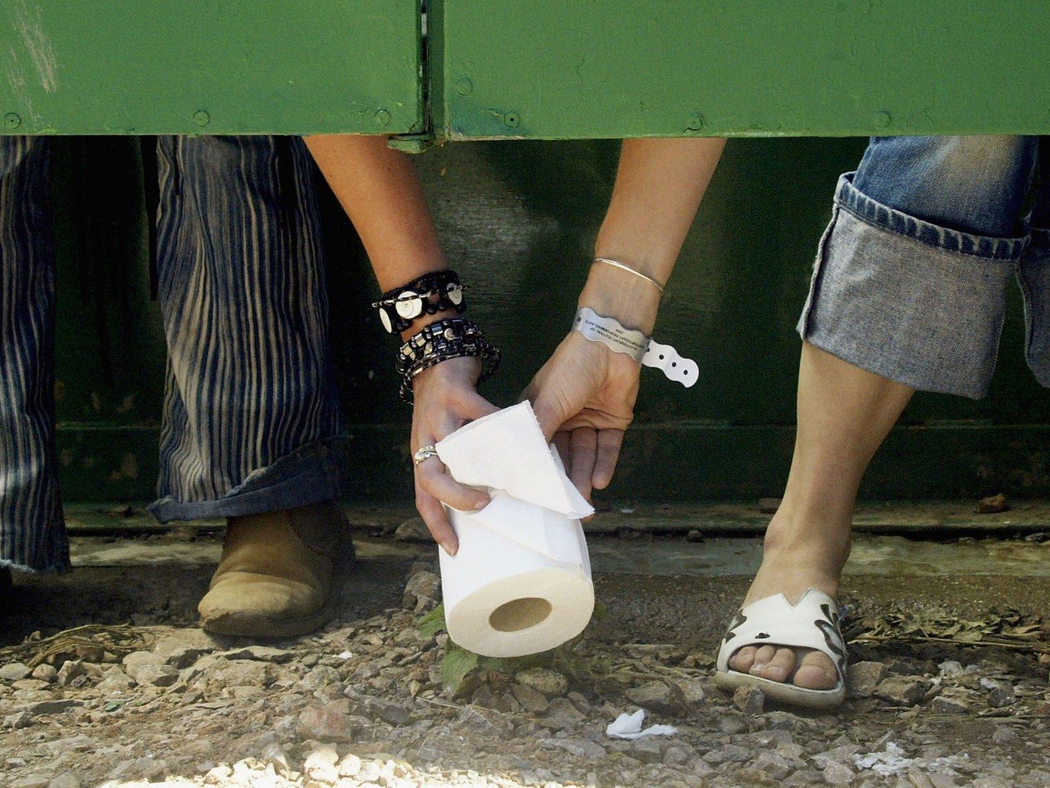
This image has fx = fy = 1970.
Which is at less depth: the tan leather shoe seen at (279, 572) or the white toilet paper seen at (514, 540)?
The white toilet paper.

What depth does the camera see the white sandal seen at (787, 634) at?
1.42 m.

how far away is the striped trousers seen at (7, 347) from the camera in this shot
1.57 m.

When you look at this picture and think about how far things are from the camera, which would you say is nearer, the surface at (992, 425) or the surface at (268, 592)?
The surface at (268, 592).

camera to the rolled trouser cuff seen at (908, 297) distance pls
1.42 m.

For my depth test, please say which of the surface at (199, 228) and the surface at (507, 331) is the farther object.
The surface at (507, 331).

